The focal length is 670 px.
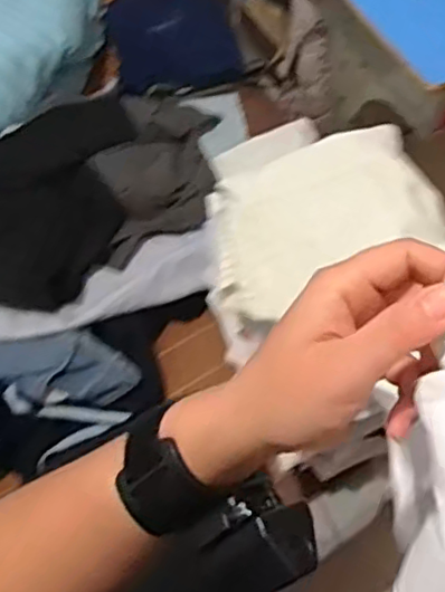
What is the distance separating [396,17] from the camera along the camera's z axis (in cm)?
107.3

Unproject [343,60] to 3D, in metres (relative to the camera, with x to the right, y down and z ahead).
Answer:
(0.217, -0.424, 1.140)

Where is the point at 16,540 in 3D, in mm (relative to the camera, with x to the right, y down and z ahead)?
(-90, 107, 347)

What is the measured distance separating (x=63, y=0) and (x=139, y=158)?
15.60 inches

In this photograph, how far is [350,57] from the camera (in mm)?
1110

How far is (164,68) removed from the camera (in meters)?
1.242

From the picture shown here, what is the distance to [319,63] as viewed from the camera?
128.4cm

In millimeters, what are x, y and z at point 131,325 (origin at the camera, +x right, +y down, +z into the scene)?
(-122, 35, 998)

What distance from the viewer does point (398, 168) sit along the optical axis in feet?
2.402

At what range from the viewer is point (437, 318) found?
0.265 m

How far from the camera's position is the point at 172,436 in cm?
31.9

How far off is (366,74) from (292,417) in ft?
3.107

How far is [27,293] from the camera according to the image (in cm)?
102.6

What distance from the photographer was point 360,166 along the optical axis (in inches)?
29.21
